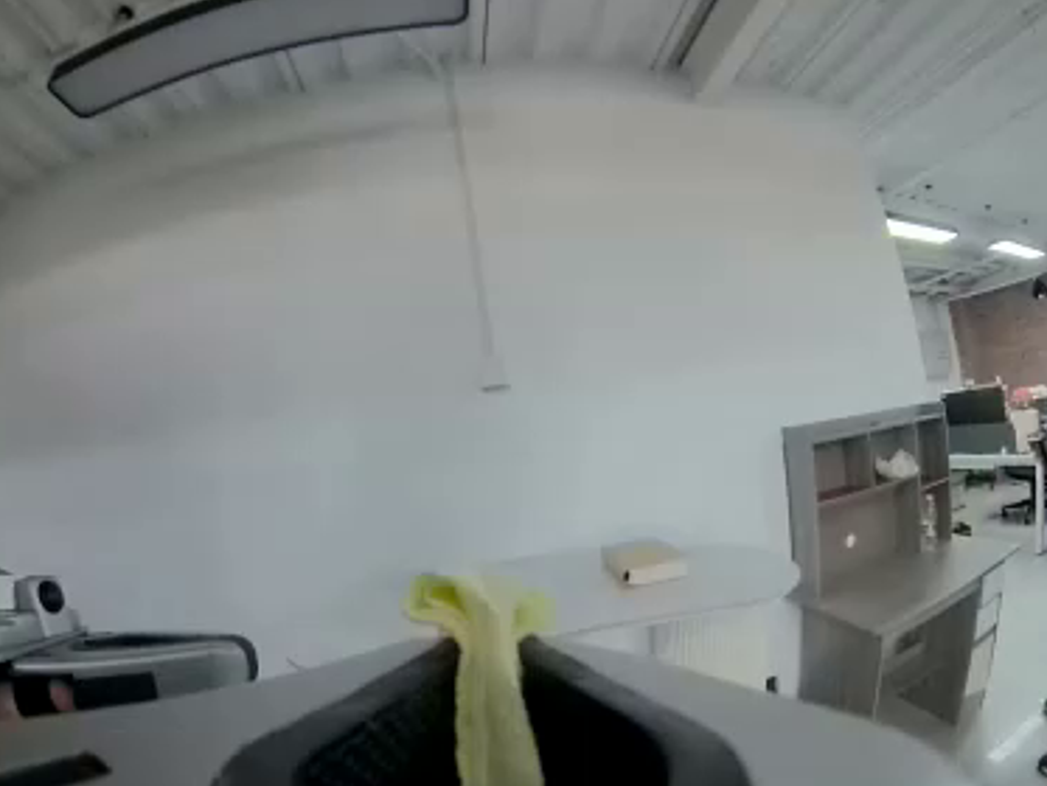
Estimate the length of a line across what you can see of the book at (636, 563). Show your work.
True size ≈ 18.0 cm
Edges: (606, 570), (681, 555)
Size in the image = sqrt((681 - 606)^2 + (570 - 555)^2) = 76 px
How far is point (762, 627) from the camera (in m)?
0.82
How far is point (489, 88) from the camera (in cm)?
133.7
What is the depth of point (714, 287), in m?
1.35
